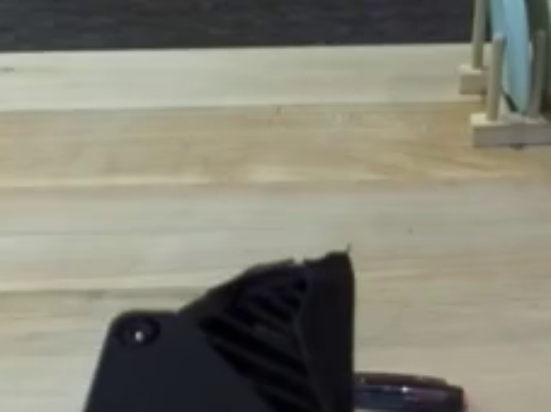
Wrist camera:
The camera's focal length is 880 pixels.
Question: Where along the depth axis is the spot at pixel <409, 110>, counting from the camera?
(1) 910 mm
(2) 577 mm
(3) 366 mm
Answer: (2) 577 mm

Question: Find the depth of the spot at pixel <447, 88>.
(1) 598 mm
(2) 321 mm
Answer: (1) 598 mm

Question: whats closer to the camera the spot at pixel <459, 279> or the spot at pixel <8, 81>
(1) the spot at pixel <8, 81>
(2) the spot at pixel <459, 279>
Answer: (2) the spot at pixel <459, 279>

Question: between the spot at pixel <76, 345> and the spot at pixel <197, 226> which is further from camera
(1) the spot at pixel <197, 226>
(2) the spot at pixel <76, 345>
Answer: (1) the spot at pixel <197, 226>

